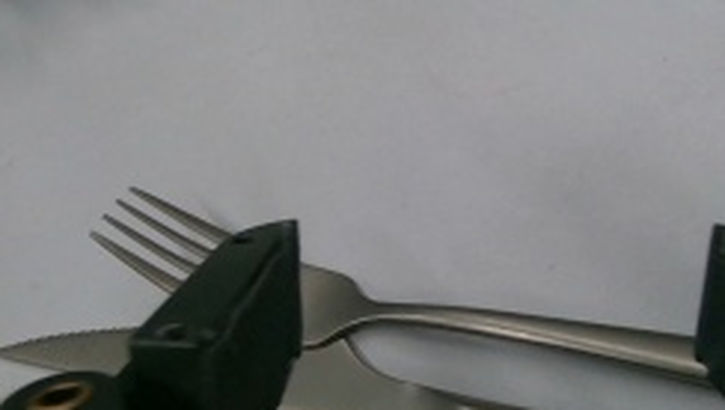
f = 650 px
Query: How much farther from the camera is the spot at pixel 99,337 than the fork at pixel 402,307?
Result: approximately 2.3 centimeters
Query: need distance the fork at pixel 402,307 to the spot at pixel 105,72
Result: approximately 15.8 centimeters
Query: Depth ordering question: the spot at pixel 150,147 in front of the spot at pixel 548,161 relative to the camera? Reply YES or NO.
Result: NO
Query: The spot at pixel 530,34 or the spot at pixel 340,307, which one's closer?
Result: the spot at pixel 340,307
